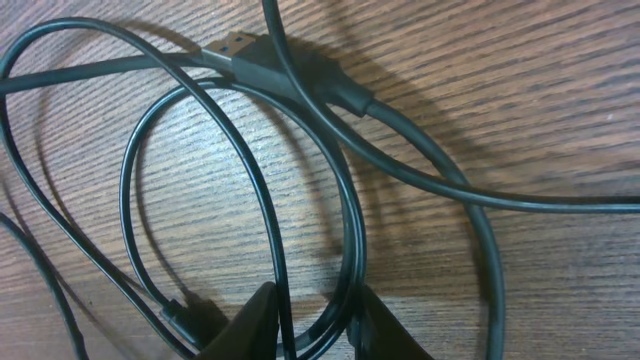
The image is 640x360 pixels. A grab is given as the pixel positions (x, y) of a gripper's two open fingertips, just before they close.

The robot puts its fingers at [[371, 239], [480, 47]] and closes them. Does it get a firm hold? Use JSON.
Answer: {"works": true}

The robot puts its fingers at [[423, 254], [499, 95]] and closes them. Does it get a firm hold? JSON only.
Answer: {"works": true}

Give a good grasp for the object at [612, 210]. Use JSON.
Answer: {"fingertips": [[392, 215], [464, 90]]}

